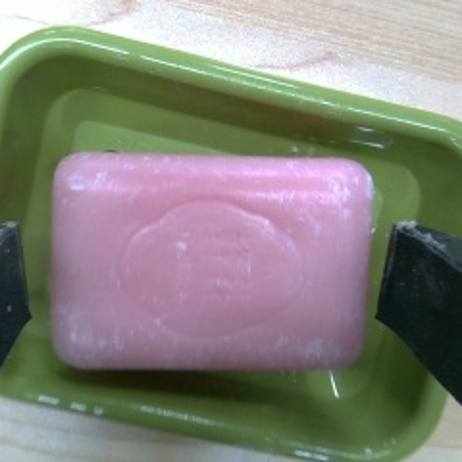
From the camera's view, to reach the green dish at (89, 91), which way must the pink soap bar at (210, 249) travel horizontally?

left

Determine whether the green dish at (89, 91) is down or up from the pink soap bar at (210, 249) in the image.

up

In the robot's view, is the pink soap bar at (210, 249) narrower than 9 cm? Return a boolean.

true

